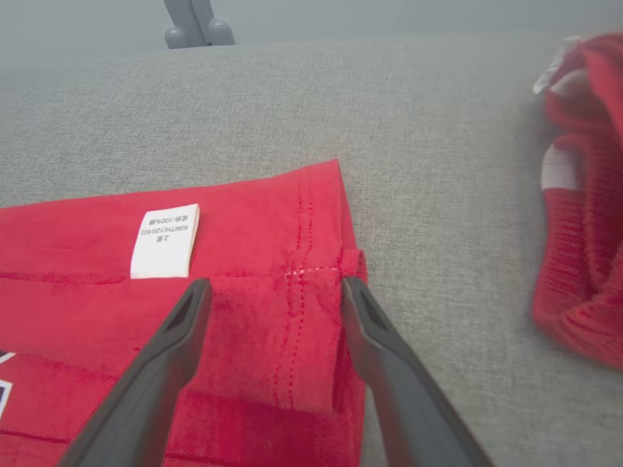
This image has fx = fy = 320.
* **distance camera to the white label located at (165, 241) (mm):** 128
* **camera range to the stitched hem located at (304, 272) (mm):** 113
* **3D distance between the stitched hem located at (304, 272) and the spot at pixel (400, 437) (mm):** 60
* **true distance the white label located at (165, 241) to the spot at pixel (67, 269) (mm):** 51
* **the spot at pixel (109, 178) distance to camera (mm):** 181
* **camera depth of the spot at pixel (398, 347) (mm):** 79
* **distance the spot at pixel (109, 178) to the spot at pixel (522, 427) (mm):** 223
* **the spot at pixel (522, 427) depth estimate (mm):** 100
